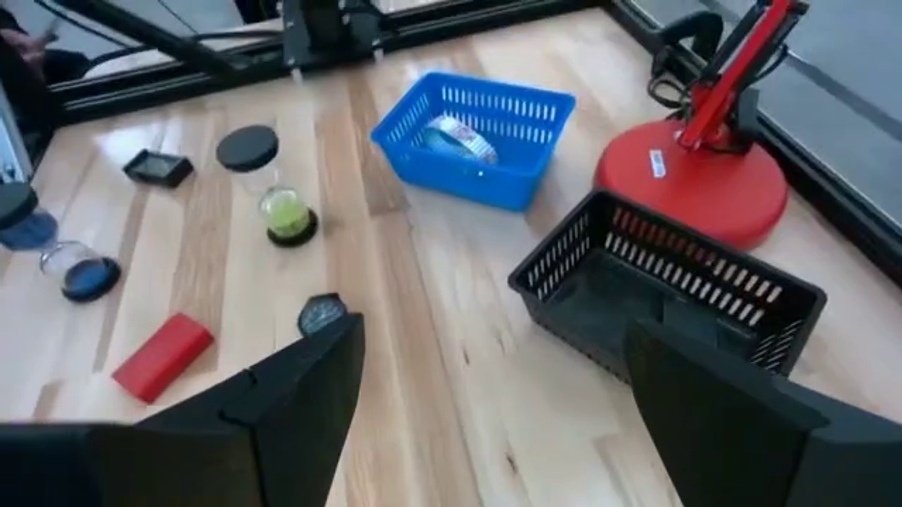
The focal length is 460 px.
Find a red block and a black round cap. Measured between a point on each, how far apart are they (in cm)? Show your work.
Red block: pixel (179, 340), depth ≈ 33.9 cm
Black round cap: pixel (248, 147), depth ≈ 33.9 cm
Difference across the image ≈ 15.2 cm
Depth difference = 33.9 - 33.9 = 0.0 cm
Distance = sqrt(difference across the image^2 + depth difference^2) = sqrt(15.2^2 + 0.0^2) = 15.2 cm
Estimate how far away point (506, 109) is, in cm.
44.1
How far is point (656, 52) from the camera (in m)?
0.521
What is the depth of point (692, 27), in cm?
51.1
